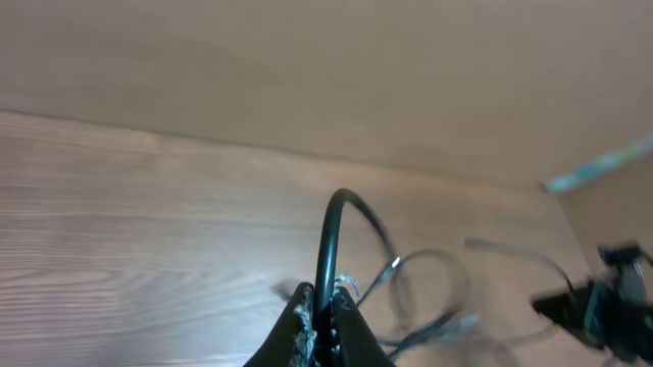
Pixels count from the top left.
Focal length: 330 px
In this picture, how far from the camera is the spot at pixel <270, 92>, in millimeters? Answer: 552 millimeters
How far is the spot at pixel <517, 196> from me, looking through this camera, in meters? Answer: 0.94 meters
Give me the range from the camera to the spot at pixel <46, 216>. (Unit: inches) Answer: 19 inches
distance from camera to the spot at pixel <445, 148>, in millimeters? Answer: 754 millimeters
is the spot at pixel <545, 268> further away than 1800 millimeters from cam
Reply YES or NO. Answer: NO
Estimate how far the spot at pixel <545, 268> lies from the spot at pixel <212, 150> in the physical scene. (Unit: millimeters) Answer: 853 millimeters
